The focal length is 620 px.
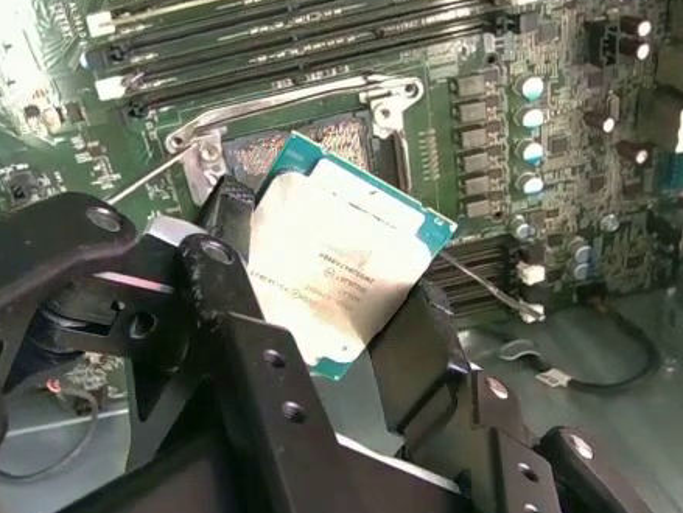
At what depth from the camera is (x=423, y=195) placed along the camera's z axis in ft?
0.888

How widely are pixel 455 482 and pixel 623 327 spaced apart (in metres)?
0.214

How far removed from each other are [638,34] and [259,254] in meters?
0.179

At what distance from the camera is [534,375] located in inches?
10.97

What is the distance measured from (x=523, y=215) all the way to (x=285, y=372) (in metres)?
0.217

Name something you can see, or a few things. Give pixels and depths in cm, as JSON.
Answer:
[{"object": "cpu", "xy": [339, 268], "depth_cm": 14.9}, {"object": "socket", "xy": [344, 139], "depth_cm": 25.2}]

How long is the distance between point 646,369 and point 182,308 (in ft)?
0.727

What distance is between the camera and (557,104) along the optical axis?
26.1 centimetres

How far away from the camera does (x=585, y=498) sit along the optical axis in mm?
108

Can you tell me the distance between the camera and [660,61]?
256 millimetres

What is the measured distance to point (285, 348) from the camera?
0.302ft

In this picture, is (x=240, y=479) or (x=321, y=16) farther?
(x=321, y=16)

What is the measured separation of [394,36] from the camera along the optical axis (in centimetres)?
23.8

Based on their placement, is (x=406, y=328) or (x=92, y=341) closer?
(x=92, y=341)

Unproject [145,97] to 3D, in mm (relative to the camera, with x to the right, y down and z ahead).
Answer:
(-74, -61, 232)

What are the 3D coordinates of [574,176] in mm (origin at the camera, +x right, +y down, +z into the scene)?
(100, -34, 277)

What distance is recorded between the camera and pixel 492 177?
0.271 metres

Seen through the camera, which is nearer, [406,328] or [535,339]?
[406,328]
